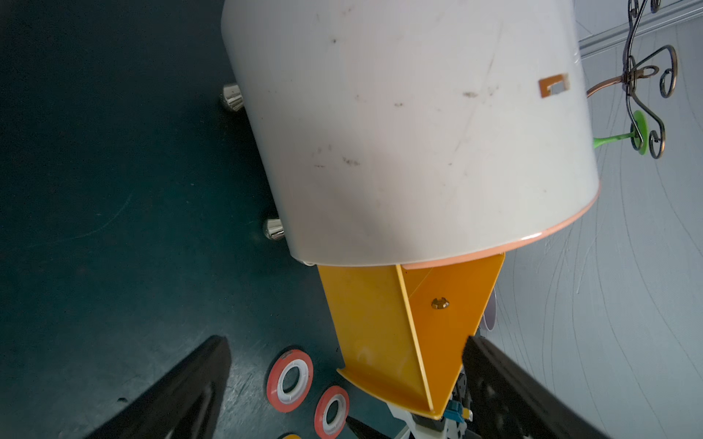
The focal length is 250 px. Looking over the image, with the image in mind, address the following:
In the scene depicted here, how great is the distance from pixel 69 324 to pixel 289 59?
0.20m

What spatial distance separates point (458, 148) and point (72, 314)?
0.799 ft

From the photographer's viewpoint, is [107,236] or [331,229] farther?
[107,236]

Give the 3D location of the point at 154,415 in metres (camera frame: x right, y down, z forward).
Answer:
(-0.048, 0.047, 0.061)

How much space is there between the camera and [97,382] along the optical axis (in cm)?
16.2

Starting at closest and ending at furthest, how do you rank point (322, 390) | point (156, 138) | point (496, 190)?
point (496, 190), point (156, 138), point (322, 390)

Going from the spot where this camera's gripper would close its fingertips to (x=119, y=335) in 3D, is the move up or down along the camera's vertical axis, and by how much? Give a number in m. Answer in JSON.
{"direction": "down", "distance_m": 0.030}

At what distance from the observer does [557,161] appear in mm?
109

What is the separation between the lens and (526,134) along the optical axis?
10.3 centimetres

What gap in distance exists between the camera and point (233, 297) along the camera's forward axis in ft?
0.75

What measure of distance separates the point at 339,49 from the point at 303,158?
5.3 centimetres

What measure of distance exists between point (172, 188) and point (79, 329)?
0.10 meters

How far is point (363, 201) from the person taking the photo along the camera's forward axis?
12.0 centimetres

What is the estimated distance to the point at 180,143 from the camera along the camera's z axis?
0.678 ft

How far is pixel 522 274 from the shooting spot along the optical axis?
0.69m

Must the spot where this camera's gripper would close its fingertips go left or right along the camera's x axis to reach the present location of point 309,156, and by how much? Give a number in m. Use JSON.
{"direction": "left", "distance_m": 0.021}

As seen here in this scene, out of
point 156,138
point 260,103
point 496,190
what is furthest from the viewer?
point 156,138

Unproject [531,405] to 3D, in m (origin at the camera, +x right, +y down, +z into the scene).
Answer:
(0.048, 0.047, 0.064)

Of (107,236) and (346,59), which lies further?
(107,236)

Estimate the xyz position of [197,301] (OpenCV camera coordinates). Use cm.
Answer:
(-12.7, 7.0, 20.8)

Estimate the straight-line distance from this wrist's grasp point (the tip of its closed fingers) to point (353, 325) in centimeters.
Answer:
8.0

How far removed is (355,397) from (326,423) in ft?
0.18

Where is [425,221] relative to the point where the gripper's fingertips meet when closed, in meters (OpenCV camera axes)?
(0.034, -0.047, 0.014)

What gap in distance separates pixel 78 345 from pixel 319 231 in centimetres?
17.2

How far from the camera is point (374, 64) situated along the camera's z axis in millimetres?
105

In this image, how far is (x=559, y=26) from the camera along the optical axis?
0.352 ft

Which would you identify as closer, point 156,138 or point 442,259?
point 442,259
